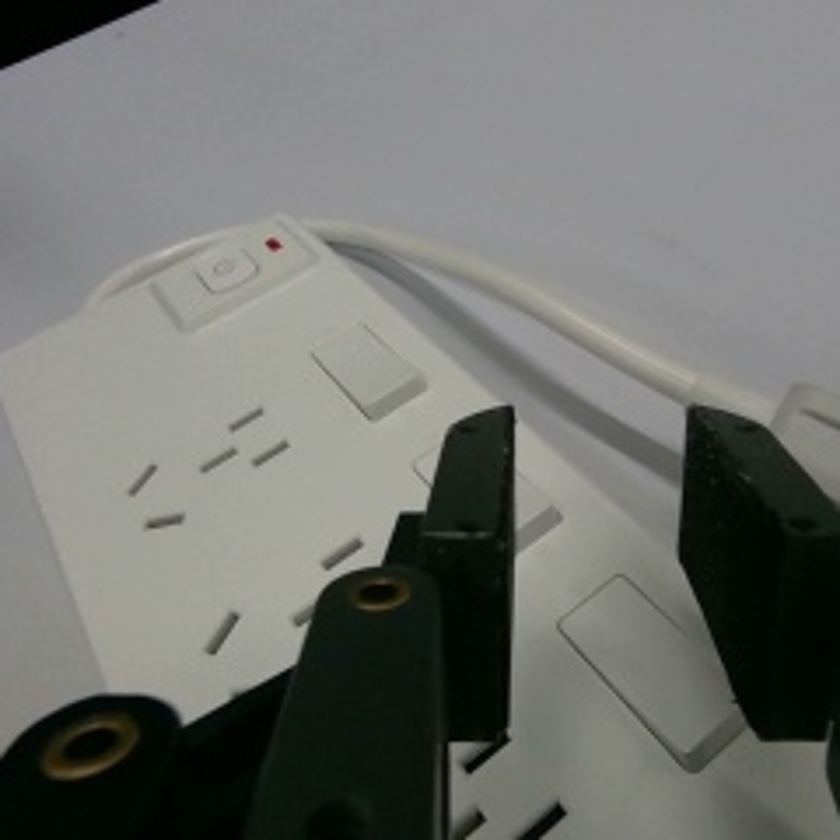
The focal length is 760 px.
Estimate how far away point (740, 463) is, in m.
0.085
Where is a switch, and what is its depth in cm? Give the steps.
Pixel: (372, 376)
Edge pixels: (348, 392), (390, 350)
Size in pixels = sqrt((390 - 348)^2 + (392 - 350)^2) = 59 px
Physical size ≈ 1.3 cm
Distance = focal length * physical size / size in pixels = 760 * 1.3 / 59 = 16.7 cm
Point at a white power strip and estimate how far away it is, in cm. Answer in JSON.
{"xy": [232, 411], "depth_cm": 15.9}
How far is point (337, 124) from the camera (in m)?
0.295
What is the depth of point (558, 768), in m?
0.103
